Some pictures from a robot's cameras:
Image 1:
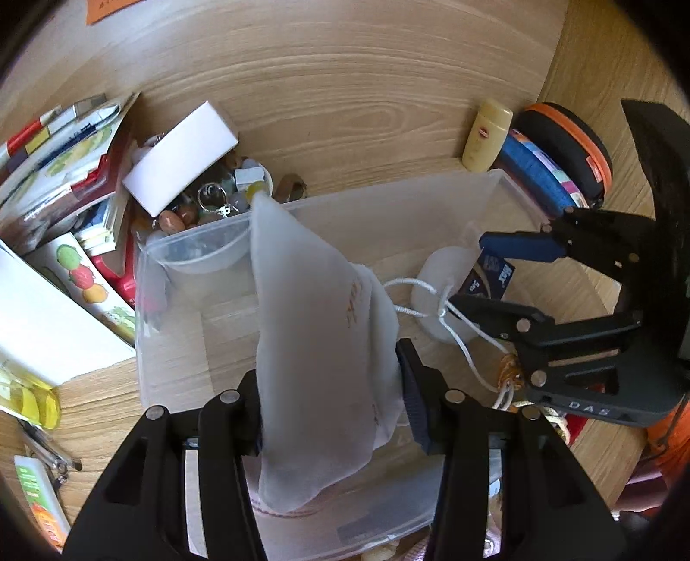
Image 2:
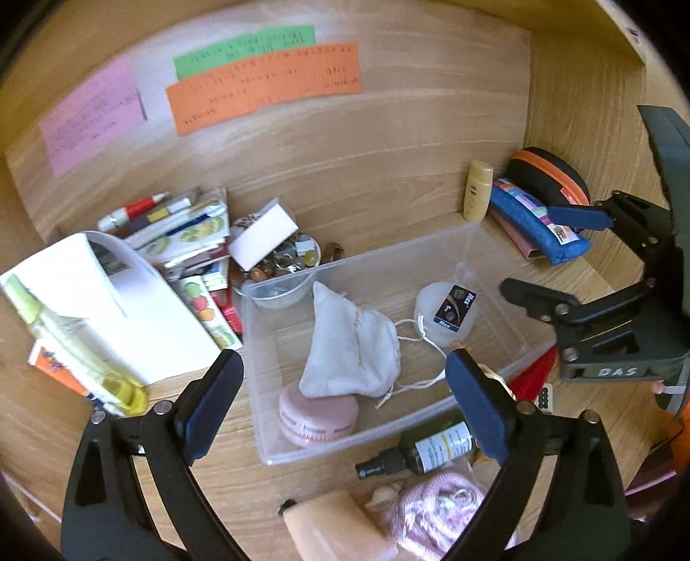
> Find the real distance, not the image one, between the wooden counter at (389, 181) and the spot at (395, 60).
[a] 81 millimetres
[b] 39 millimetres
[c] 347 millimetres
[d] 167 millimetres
d
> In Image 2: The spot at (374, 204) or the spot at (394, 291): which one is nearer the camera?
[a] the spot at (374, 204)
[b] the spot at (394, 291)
b
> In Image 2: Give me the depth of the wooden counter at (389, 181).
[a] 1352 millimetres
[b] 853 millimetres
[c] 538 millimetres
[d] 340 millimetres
d
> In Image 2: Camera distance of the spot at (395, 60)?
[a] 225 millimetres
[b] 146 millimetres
a
